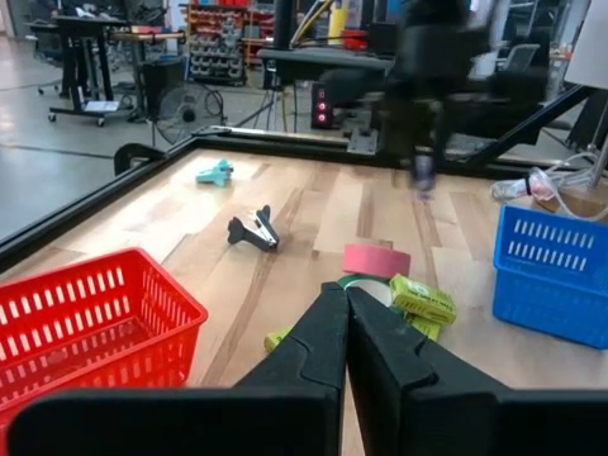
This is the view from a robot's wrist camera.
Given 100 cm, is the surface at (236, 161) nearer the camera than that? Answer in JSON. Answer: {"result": true}
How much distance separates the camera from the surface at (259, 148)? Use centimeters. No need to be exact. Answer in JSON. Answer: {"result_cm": 75}
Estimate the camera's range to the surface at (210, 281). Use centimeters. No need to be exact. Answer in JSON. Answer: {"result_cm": 40}
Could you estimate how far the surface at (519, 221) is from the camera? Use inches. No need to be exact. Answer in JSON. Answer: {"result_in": 18}
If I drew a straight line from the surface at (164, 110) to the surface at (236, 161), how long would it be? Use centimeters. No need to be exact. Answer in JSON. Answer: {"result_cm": 297}
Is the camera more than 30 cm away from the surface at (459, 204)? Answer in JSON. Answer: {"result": true}
